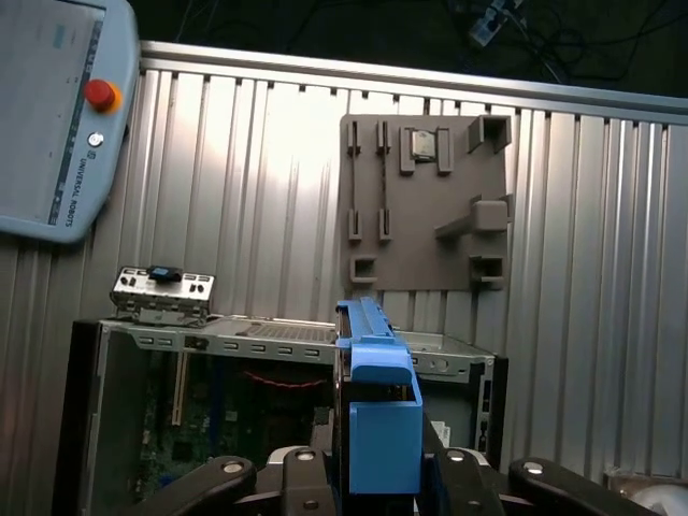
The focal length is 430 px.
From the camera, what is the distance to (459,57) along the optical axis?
1.348m

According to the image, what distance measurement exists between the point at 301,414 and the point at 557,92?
513mm

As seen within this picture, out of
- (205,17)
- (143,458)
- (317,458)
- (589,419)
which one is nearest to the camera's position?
(317,458)

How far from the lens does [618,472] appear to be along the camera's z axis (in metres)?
0.520

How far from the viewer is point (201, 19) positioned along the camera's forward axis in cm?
133.7

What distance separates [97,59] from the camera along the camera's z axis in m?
0.489

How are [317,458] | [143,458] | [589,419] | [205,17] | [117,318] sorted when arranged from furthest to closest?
[205,17]
[589,419]
[143,458]
[117,318]
[317,458]

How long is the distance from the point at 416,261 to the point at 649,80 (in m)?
1.369

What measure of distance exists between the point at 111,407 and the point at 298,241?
0.859 feet

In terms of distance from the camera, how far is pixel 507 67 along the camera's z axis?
4.434 feet

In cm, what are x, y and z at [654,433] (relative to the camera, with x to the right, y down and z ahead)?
(38.7, 21.2, 52.5)

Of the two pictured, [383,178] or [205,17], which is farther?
[205,17]

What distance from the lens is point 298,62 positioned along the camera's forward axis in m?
0.531

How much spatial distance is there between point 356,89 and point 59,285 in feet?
1.426

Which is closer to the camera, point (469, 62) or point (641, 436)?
point (641, 436)

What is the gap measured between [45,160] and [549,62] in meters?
1.431

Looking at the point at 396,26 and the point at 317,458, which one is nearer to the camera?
the point at 317,458

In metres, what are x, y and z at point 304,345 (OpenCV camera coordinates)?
(-0.032, 0.067, 0.347)

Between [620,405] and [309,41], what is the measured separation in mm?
1282

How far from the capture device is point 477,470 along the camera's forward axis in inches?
3.99

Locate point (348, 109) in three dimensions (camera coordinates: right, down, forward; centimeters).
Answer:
(0.6, -19.3, 53.1)

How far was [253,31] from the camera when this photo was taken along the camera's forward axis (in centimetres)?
133.7

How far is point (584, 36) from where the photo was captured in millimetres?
1359
